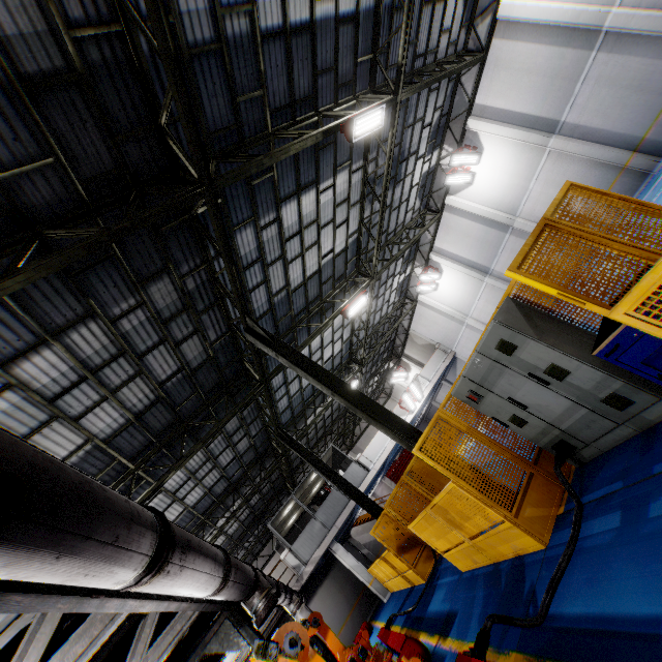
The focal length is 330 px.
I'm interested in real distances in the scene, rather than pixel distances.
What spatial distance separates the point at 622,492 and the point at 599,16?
1645 centimetres

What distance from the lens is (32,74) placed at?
4828mm

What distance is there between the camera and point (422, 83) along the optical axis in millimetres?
11508

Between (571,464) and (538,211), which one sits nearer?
(571,464)

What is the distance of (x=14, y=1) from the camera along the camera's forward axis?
14.4 feet

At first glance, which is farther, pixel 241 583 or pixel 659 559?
pixel 241 583

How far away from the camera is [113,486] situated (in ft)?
33.3

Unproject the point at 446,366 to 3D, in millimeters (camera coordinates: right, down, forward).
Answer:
(9016, 2790, 25875)

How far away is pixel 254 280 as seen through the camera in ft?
36.0

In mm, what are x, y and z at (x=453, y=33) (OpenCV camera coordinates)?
(5034, -12213, 13594)

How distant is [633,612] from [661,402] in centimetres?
226

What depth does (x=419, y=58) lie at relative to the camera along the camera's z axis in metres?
12.5

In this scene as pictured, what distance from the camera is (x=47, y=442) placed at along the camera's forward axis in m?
7.77

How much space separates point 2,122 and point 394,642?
12.0 meters

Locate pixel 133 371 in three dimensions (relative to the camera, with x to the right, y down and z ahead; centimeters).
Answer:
(-524, 109, 880)

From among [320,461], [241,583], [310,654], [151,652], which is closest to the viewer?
[310,654]

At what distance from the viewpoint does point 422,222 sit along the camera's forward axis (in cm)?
2144

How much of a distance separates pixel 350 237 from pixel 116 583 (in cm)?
1395

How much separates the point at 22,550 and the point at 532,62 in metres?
19.8

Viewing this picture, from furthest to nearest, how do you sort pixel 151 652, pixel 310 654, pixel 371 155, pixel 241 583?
pixel 371 155 → pixel 241 583 → pixel 151 652 → pixel 310 654

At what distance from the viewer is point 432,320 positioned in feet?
85.9

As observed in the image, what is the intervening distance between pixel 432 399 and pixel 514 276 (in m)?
32.2

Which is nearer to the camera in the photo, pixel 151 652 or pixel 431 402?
pixel 151 652
